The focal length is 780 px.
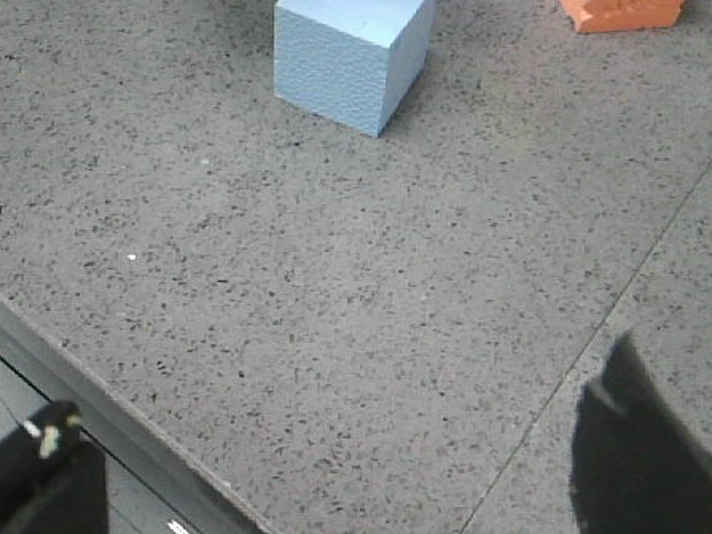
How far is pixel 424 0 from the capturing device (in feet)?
1.211

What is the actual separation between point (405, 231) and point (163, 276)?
112 millimetres

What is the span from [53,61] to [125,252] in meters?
0.133

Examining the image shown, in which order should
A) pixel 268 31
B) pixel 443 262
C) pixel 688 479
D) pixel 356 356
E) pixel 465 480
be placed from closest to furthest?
1. pixel 688 479
2. pixel 465 480
3. pixel 356 356
4. pixel 443 262
5. pixel 268 31

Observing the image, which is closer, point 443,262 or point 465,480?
point 465,480

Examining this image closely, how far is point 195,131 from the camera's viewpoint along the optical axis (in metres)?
0.389

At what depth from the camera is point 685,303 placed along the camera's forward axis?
1.172ft

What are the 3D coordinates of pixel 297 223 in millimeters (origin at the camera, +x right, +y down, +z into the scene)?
(-27, -20, 362)

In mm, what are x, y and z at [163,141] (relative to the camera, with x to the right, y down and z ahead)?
(-96, -62, 384)

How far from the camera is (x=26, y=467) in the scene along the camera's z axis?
91mm

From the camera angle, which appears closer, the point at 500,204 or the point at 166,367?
the point at 166,367

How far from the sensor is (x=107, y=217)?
35.5 cm

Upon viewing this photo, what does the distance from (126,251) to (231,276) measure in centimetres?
4.9

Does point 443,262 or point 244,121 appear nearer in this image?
point 443,262

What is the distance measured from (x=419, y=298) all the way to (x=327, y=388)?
0.059 metres

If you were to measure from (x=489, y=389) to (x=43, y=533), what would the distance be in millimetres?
248

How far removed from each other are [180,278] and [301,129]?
0.345ft

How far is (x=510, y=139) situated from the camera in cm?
40.5

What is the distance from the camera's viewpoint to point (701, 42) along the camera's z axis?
1.512 ft

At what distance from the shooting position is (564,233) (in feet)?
1.223

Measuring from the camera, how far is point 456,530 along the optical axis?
11.49 inches

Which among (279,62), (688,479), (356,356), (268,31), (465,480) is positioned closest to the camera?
(688,479)

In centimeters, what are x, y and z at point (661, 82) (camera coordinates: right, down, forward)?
(16.8, -10.2, 43.9)
